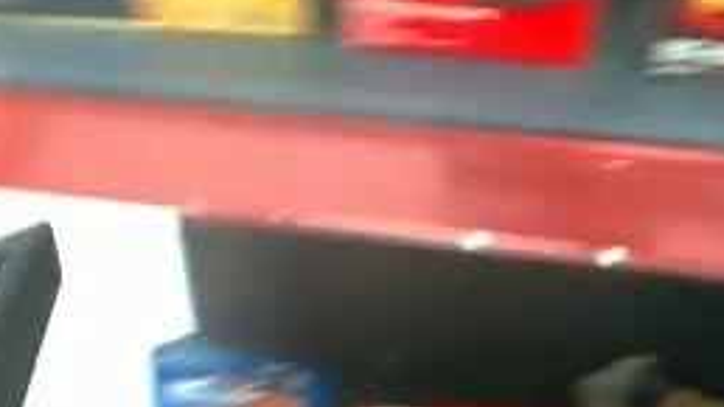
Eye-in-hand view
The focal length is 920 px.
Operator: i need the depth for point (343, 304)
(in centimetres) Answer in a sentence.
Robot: The camera is separated from point (343, 304) by 64.2 centimetres.
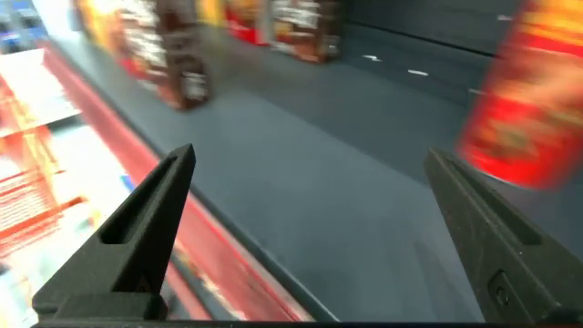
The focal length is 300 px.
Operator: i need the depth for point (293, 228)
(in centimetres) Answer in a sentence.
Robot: The camera is separated from point (293, 228) by 22.6 centimetres.
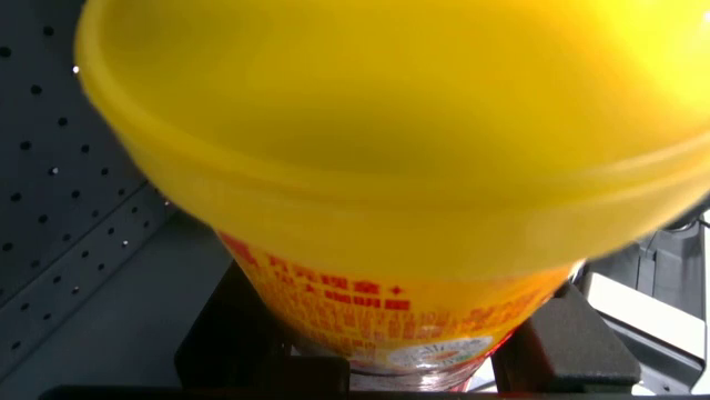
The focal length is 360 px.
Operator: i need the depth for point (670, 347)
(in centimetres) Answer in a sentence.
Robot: The camera is separated from point (670, 347) by 41.0 centimetres.
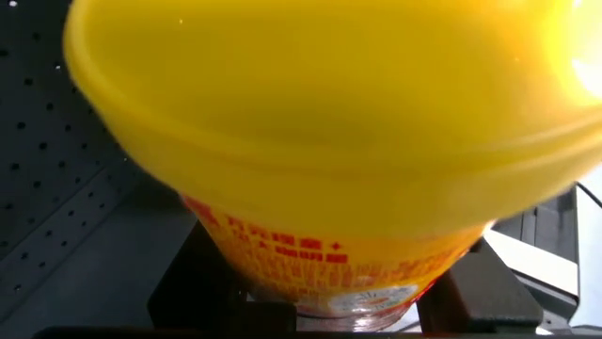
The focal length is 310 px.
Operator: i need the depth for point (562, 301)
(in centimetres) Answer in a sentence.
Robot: The camera is separated from point (562, 301) by 40.9 centimetres.
